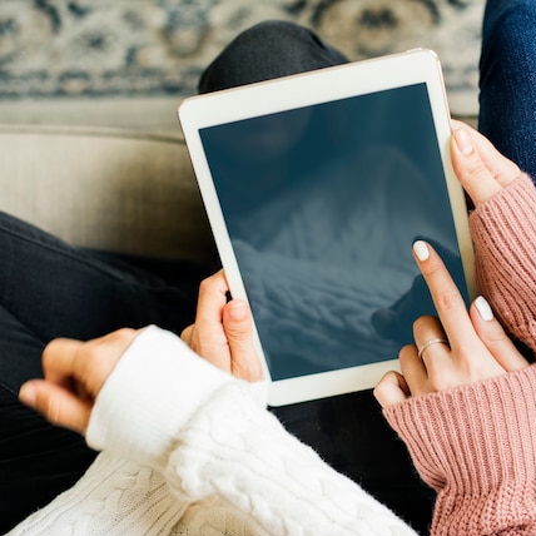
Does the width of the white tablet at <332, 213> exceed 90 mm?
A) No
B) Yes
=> B
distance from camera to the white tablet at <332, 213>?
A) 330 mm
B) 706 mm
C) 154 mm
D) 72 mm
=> B
